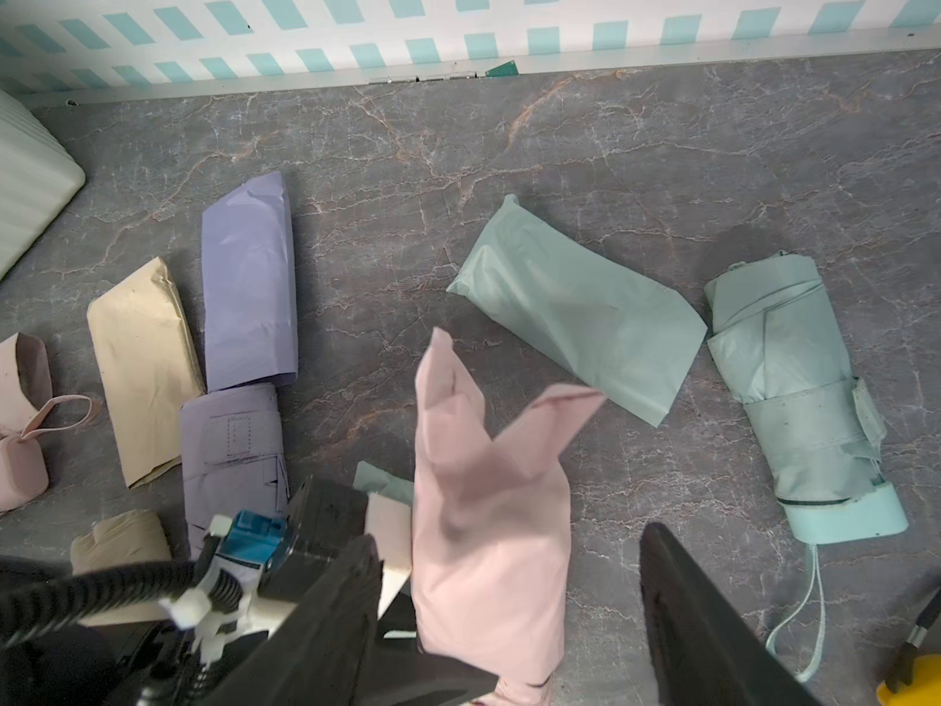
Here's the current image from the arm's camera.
To keep the mint sleeve at (575, 317) from colliding with the lilac umbrella at (230, 452), which sideways direction in the image should it not be moved, right or left?
a: left
b: right
Answer: a
Shove the beige sleeve at (142, 360) toward the mint sleeve at (575, 317): does it go right or left in this picture?
a: right
b: left
Answer: a
Putting the beige sleeve at (142, 360) into the spot the mint umbrella at (801, 391) currently occupies means moving it which way in the image, right or left?
a: left
b: right
Answer: b
Asked which side of the mint umbrella at (801, 391) the lilac umbrella at (230, 452) is on, which answer would be the truth, right or left?
a: right
b: left
Answer: b
